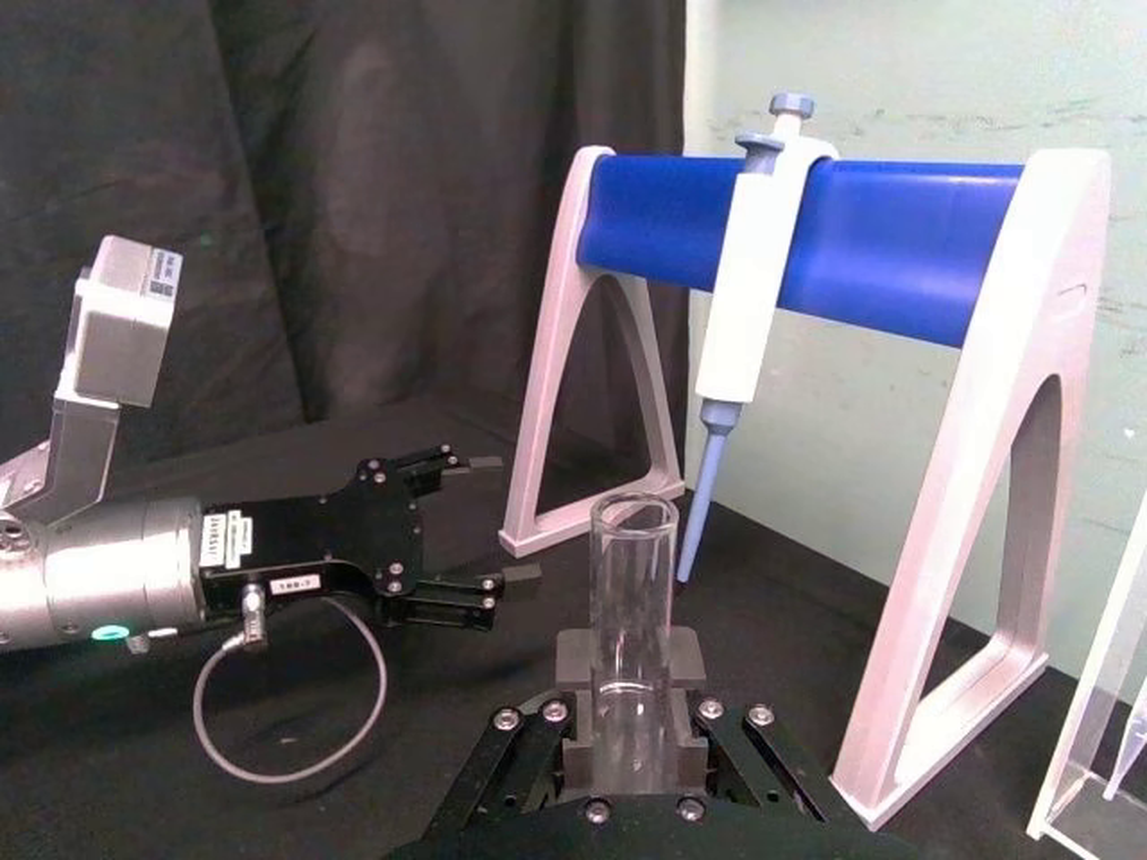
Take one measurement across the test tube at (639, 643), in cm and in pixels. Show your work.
Actual span ≈ 1.5 cm
Edges: (594, 643), (667, 643)
Span in pixels = 667 − 594 = 73 px
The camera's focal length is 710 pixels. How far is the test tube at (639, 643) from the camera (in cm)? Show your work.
Depth = focal length × actual span ÷ span in pixels = 710 × 1.5 ÷ 73 = 14.6 cm
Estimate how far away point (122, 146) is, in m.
0.574
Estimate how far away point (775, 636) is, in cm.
42.3
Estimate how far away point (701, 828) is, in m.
0.094
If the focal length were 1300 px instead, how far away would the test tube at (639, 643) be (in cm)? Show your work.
Depth = focal length × actual span ÷ span in pixels = 1300 × 1.5 ÷ 73 = 26.7 cm
